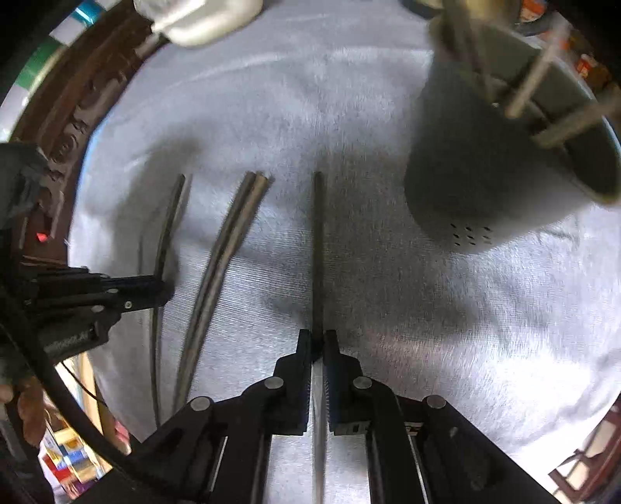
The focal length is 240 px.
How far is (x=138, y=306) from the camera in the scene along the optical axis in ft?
0.342

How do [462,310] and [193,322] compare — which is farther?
[193,322]

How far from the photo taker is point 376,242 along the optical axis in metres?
0.125

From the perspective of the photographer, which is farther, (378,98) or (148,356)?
(148,356)

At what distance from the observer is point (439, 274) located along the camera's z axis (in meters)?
0.116

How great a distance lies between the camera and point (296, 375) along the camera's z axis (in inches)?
3.44

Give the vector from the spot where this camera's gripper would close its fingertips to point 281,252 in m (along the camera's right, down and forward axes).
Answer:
(-0.020, -0.049, 0.006)

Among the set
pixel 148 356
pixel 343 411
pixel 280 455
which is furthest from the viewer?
pixel 148 356

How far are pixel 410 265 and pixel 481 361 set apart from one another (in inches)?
2.85

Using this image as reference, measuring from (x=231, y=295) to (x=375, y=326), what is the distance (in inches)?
3.42

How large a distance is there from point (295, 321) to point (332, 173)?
0.290 feet

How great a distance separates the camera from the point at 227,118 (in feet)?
0.515

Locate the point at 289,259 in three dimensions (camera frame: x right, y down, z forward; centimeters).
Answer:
(-1.4, -0.8, 13.4)

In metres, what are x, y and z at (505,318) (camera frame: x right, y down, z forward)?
(0.111, 0.026, 0.105)

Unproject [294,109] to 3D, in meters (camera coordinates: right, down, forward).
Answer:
(-0.015, -0.119, 0.144)

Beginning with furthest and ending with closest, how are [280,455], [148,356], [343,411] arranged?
[148,356], [280,455], [343,411]

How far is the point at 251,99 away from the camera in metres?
0.154

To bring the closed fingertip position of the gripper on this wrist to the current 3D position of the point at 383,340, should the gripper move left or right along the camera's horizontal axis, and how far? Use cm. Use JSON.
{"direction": "right", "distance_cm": 3.6}

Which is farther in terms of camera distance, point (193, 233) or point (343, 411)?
point (193, 233)

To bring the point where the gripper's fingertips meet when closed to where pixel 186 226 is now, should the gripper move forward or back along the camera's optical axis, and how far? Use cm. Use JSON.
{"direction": "forward", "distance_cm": 2.4}

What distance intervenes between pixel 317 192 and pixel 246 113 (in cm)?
9.9

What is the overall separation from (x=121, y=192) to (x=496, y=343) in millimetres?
345

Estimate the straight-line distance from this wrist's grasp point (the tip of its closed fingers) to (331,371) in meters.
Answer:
0.040

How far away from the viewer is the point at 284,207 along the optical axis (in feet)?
0.452

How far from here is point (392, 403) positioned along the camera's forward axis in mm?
67

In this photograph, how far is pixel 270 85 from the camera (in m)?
0.152

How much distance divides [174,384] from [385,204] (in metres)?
0.195
